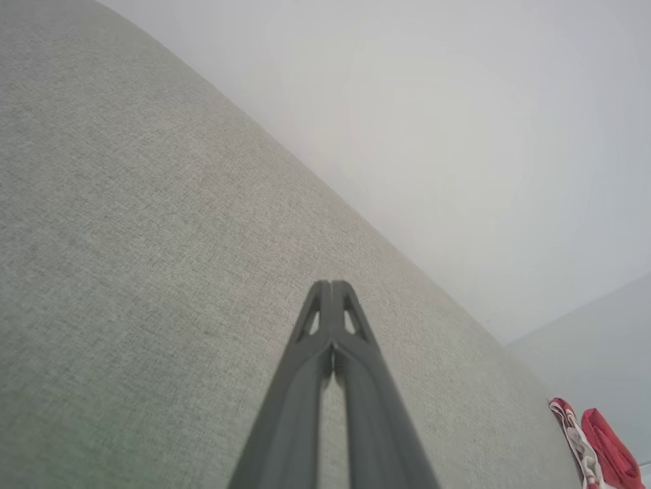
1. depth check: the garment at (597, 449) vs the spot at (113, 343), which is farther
It would be the garment at (597, 449).
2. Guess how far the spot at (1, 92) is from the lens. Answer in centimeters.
Looks like 19.8 centimeters.
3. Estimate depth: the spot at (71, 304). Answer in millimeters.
Depth: 156 millimeters.
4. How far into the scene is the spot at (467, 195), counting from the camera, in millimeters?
626 millimeters from the camera.
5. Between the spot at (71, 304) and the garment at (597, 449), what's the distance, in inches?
24.1 inches
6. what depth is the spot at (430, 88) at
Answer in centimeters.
It's 52.2 centimeters away.
